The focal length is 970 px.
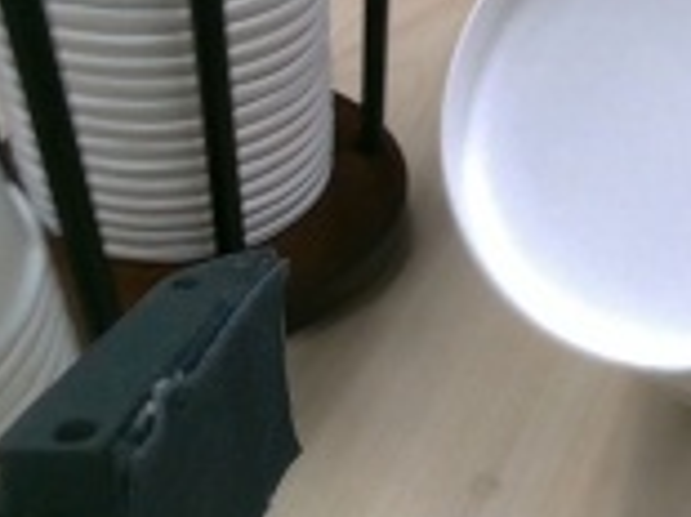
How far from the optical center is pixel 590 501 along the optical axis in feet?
0.649

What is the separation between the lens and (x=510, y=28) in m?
0.109

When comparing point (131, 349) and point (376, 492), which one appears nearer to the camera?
point (131, 349)

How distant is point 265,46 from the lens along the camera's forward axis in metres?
0.209

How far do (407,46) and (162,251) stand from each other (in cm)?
13.8

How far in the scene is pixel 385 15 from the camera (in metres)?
0.243

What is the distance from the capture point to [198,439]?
0.081 meters

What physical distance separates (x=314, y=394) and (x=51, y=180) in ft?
0.267

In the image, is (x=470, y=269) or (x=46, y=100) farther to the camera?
(x=470, y=269)

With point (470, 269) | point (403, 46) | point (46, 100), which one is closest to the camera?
point (46, 100)

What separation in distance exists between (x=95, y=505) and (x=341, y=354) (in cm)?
16.2

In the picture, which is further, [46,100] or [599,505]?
[599,505]

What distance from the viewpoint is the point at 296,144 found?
0.766ft

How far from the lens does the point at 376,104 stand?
261 millimetres

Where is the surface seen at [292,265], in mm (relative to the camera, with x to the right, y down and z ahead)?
(-11, 2, 236)

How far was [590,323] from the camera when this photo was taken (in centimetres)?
10.1

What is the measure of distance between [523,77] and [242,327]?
4.3cm

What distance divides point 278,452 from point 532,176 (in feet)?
0.132

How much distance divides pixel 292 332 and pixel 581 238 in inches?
5.45

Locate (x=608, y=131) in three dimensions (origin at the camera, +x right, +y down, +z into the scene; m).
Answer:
(0.029, -0.014, 0.102)

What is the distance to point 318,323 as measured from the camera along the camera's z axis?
23.8cm

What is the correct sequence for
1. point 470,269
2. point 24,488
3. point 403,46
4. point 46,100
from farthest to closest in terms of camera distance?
point 403,46
point 470,269
point 46,100
point 24,488

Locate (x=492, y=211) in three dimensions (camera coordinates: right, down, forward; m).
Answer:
(0.017, -0.005, 0.108)
